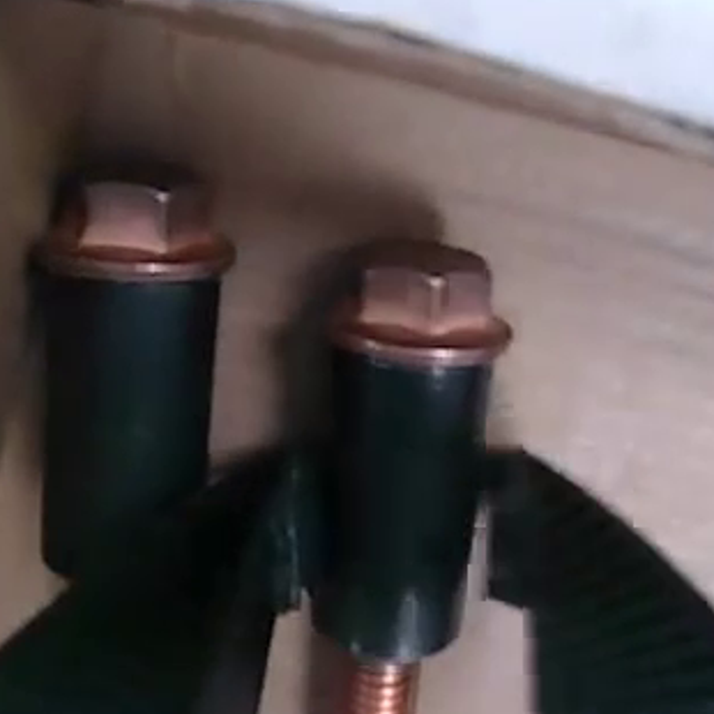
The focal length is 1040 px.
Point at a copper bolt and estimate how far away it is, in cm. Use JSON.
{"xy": [137, 226], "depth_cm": 10.3}
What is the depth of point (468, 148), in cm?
11.6
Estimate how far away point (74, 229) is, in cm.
10.4
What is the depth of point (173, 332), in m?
0.11
